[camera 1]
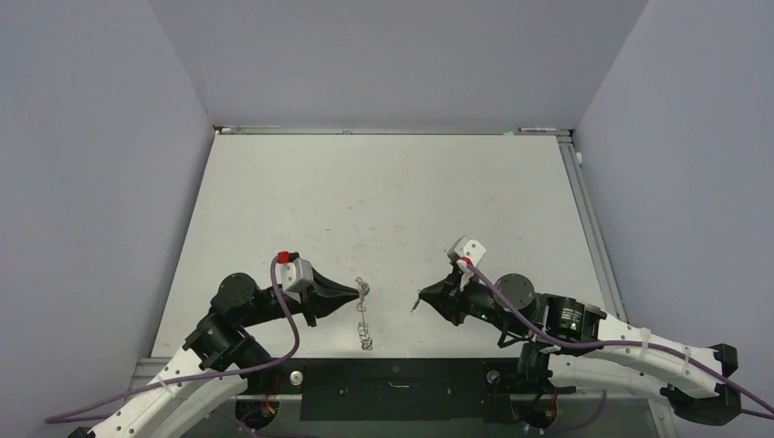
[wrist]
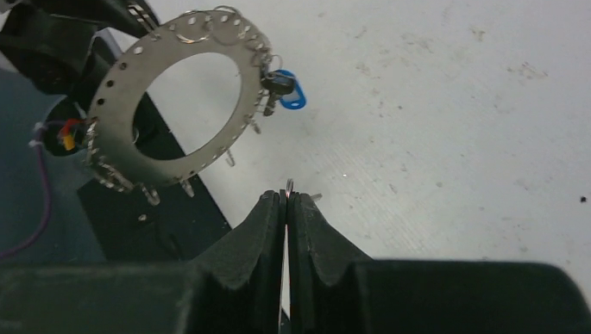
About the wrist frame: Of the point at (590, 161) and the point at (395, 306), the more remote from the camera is the point at (590, 161).
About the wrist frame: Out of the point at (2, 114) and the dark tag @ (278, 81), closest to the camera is the dark tag @ (278, 81).
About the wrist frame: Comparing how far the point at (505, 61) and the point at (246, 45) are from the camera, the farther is the point at (505, 61).
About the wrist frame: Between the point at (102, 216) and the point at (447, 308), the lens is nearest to the point at (447, 308).
